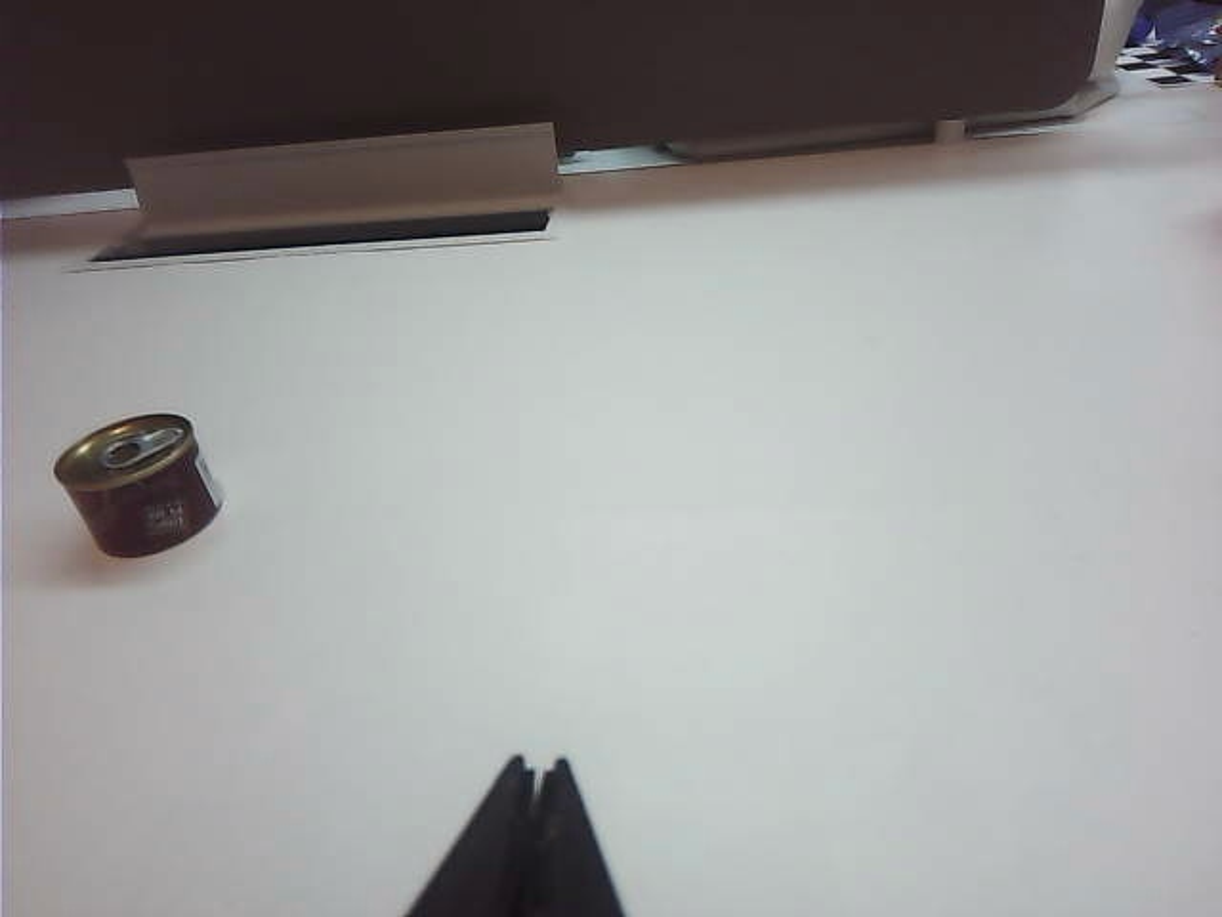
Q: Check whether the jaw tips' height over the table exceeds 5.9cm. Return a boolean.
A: true
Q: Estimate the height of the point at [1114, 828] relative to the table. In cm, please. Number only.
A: 0.0
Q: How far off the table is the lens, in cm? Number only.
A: 21.7
